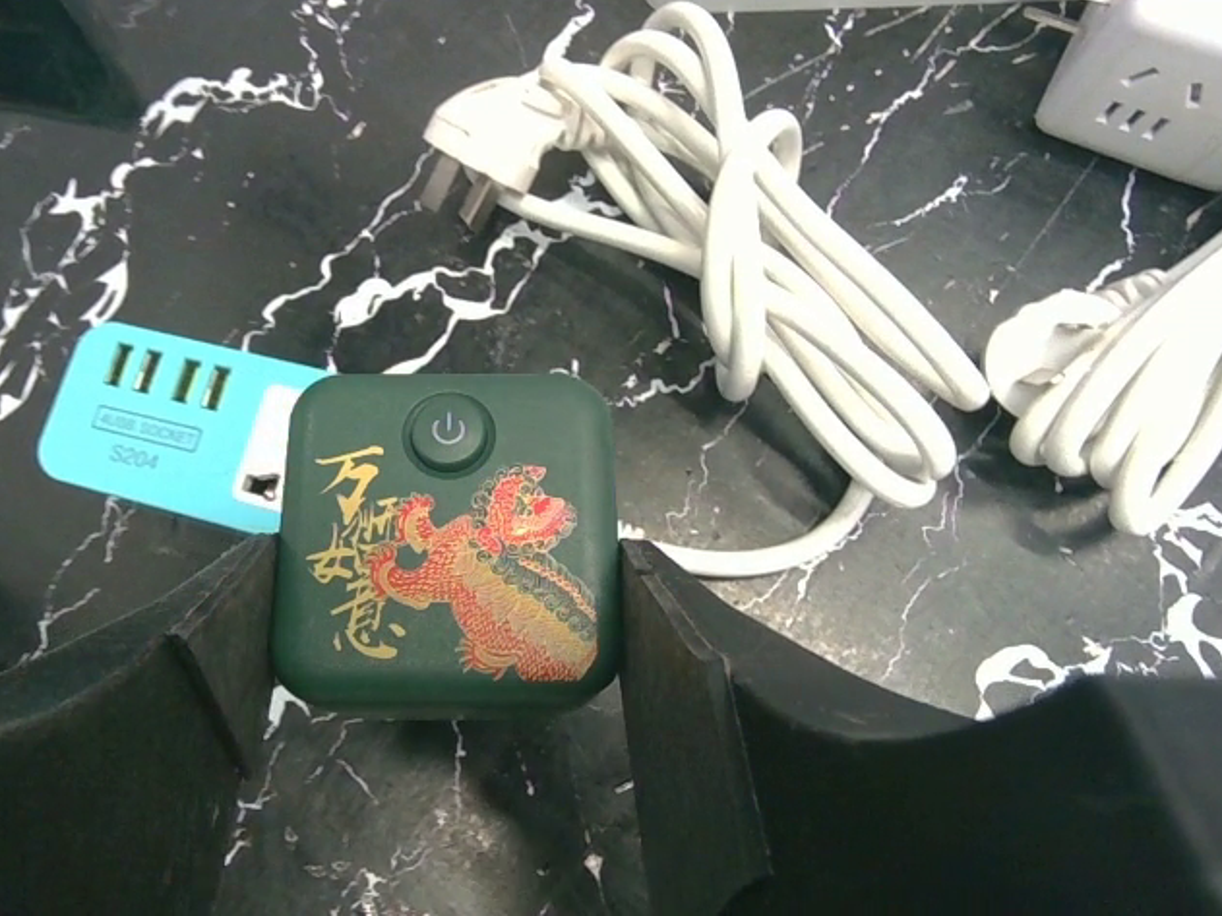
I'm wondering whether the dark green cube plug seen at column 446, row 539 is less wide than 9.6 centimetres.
Yes
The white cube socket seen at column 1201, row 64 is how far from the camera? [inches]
I'd say 8.3 inches.
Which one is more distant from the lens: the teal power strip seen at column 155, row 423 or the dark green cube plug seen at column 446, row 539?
Looks like the teal power strip.
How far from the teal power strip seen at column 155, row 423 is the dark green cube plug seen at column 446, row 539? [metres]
It comes to 0.134 metres.
